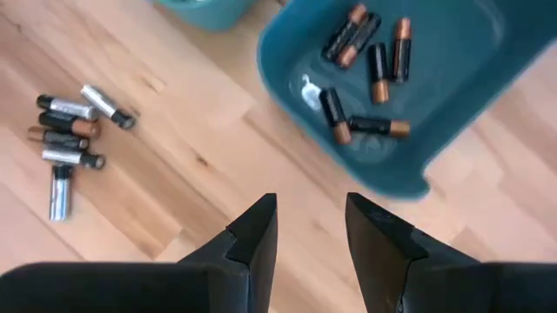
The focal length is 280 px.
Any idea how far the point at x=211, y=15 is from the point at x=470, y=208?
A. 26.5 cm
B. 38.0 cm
A. 26.5 cm

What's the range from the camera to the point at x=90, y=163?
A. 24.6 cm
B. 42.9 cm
A. 24.6 cm

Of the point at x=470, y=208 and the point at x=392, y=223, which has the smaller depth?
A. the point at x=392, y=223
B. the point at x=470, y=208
A. the point at x=392, y=223

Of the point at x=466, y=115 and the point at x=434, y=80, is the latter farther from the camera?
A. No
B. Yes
B. Yes

